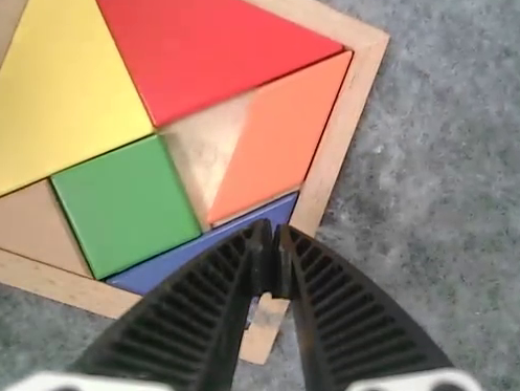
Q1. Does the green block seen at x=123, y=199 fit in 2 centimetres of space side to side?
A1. nope

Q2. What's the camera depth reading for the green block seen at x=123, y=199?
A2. 15.0 centimetres

